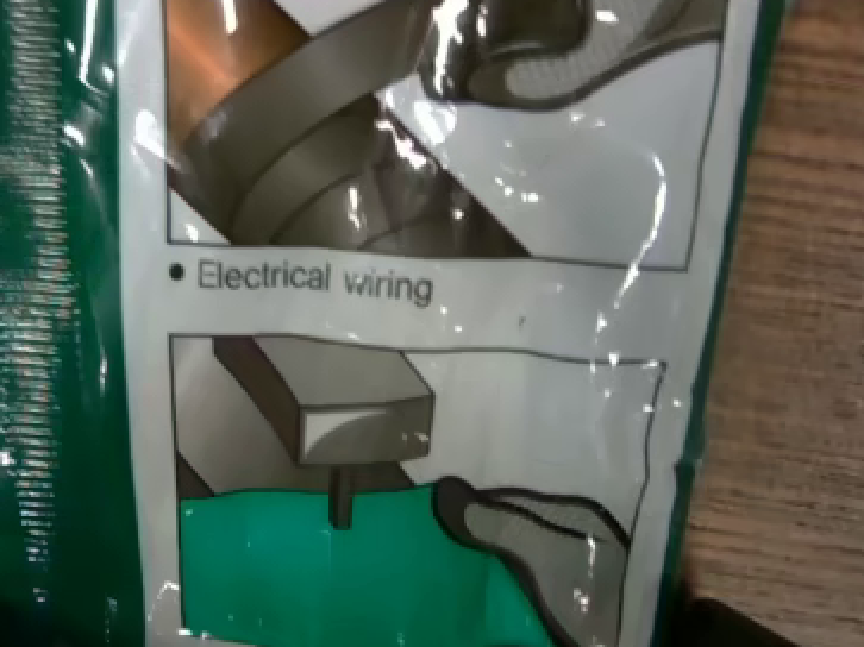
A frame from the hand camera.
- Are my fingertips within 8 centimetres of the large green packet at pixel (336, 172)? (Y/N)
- Y
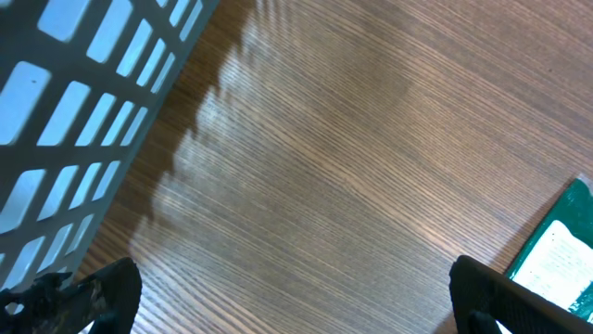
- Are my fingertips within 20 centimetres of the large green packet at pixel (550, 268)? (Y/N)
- N
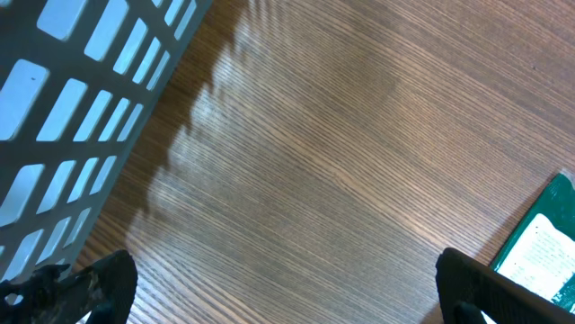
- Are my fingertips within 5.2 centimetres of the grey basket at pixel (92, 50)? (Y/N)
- N
